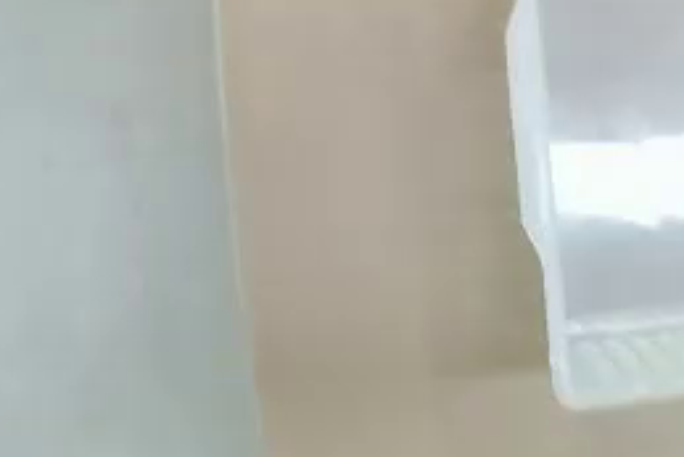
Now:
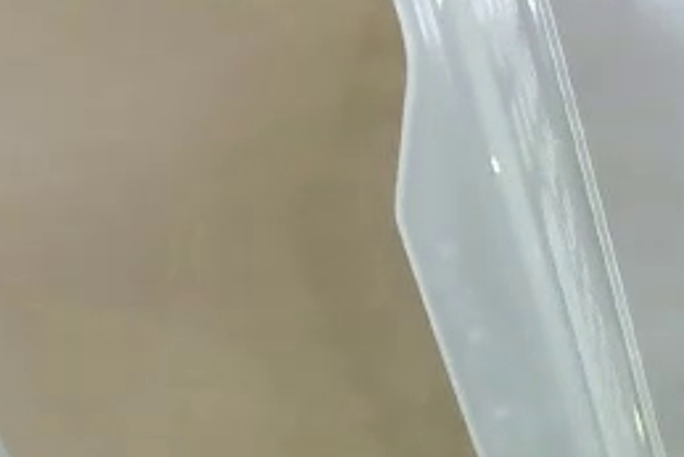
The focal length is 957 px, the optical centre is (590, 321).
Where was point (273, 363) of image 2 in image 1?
[387, 167]
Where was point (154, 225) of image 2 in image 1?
[353, 93]
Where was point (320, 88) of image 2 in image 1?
[441, 52]
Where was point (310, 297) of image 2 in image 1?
[413, 139]
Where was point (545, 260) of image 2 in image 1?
[541, 64]
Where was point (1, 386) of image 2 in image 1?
[244, 155]
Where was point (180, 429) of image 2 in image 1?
[331, 193]
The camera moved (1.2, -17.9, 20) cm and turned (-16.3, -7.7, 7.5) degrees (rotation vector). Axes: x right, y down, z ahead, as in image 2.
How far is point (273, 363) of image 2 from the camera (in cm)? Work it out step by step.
Match in image 1: (387, 167)
Lens distortion: too large to triangulate
Depth by eye ≈ 18.2 cm
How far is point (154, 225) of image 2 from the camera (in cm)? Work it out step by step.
Match in image 1: (353, 93)
Lens distortion: too large to triangulate
Depth by eye ≈ 16.8 cm
